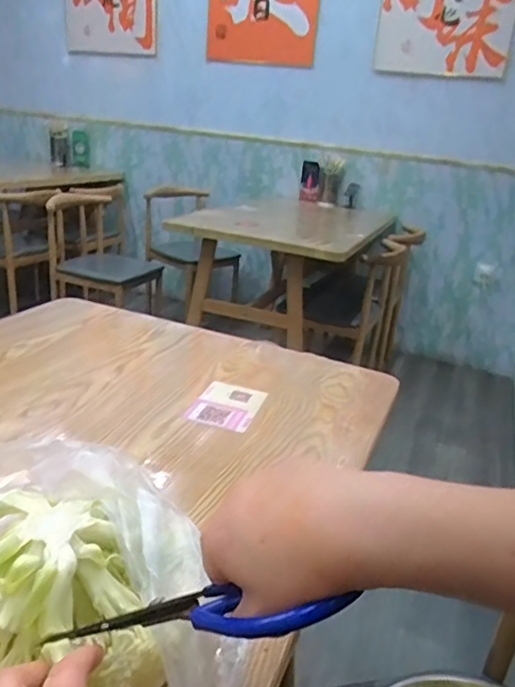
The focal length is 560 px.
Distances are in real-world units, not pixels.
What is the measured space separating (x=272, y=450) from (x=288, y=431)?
6.0cm

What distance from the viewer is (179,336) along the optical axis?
1021 millimetres

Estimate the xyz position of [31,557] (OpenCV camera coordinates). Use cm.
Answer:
(-14.5, 13.8, 35.8)

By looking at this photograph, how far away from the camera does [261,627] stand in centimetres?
26.7

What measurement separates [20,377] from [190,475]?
35.0cm

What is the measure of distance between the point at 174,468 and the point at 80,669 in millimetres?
369

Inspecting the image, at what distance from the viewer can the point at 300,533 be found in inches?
10.45

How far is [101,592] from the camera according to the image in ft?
1.221

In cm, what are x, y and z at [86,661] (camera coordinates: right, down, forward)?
(-9.2, 17.0, 29.8)

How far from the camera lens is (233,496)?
0.318 meters

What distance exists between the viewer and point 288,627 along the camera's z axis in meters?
0.265

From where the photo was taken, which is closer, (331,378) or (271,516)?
(271,516)

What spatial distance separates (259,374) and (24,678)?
631mm

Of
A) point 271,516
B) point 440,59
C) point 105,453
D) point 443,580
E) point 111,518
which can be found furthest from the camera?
point 440,59

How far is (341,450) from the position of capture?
2.387 ft

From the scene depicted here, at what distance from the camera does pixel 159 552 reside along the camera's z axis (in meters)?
0.374

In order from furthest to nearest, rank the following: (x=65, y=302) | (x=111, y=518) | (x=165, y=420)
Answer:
(x=65, y=302)
(x=165, y=420)
(x=111, y=518)

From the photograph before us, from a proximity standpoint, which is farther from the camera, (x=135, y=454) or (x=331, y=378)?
(x=331, y=378)

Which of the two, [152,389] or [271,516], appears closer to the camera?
[271,516]

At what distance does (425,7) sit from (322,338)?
5.003 feet

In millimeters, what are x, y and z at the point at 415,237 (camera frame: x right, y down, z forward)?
(772, -516, 2766)

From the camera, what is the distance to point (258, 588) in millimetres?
274
